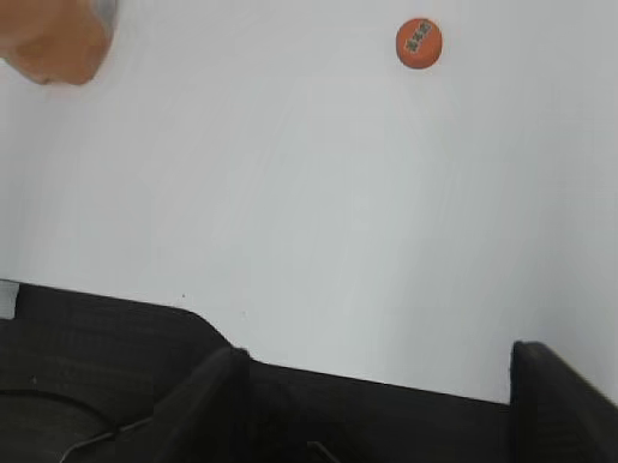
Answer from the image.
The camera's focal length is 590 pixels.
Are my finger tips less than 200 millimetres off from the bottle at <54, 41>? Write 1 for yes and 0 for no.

0

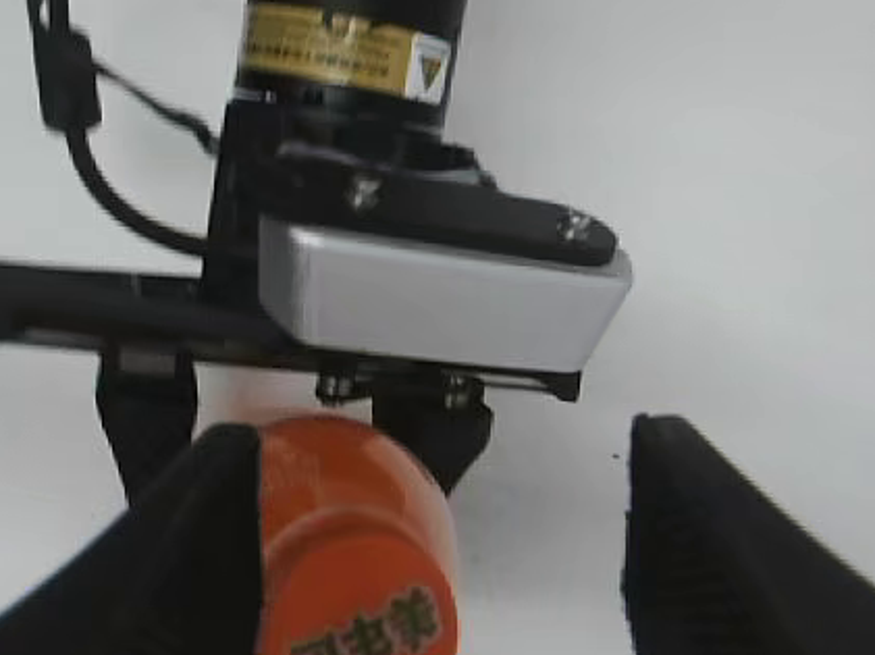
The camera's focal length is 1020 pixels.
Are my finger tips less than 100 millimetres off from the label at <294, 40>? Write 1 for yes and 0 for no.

0

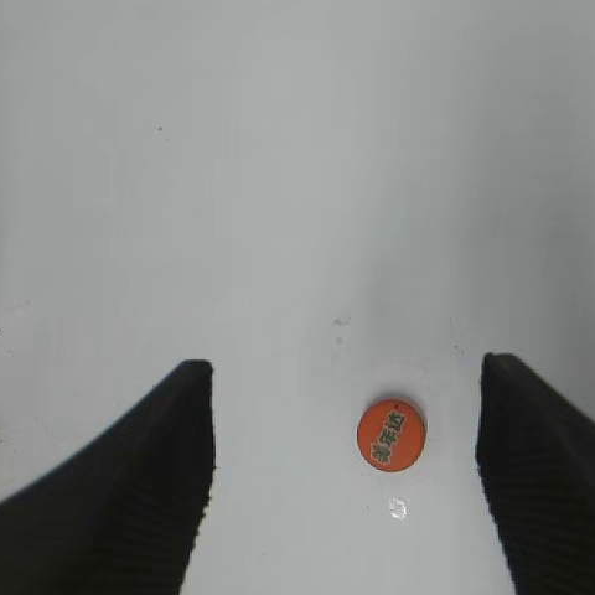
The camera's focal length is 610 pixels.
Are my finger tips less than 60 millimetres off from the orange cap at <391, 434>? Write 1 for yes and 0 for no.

0

